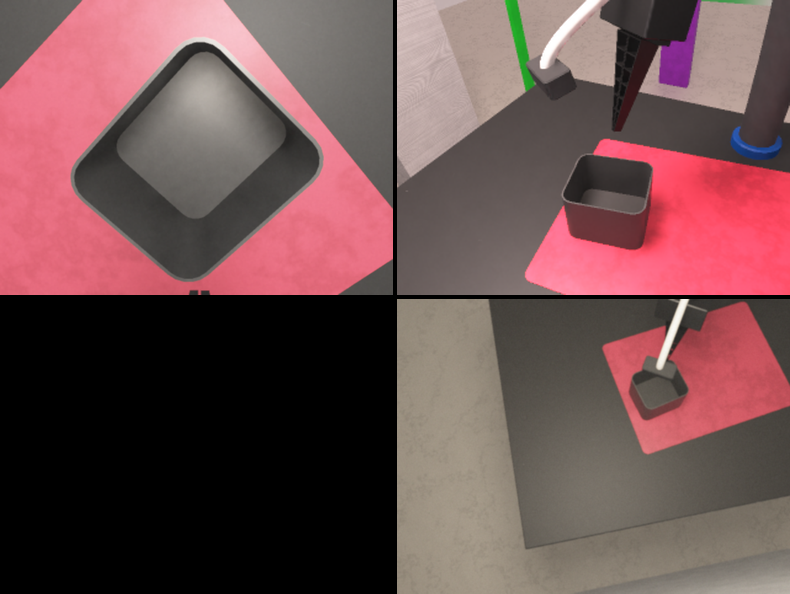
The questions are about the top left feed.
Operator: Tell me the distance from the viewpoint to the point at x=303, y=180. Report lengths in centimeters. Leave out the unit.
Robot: 18.0
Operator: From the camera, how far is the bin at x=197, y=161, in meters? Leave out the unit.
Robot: 0.260
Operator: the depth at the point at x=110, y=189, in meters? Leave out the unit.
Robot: 0.213
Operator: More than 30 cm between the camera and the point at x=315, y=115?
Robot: no
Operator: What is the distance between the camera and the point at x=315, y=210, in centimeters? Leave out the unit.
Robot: 26.8
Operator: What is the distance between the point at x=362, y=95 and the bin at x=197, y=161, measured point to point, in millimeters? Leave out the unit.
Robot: 142
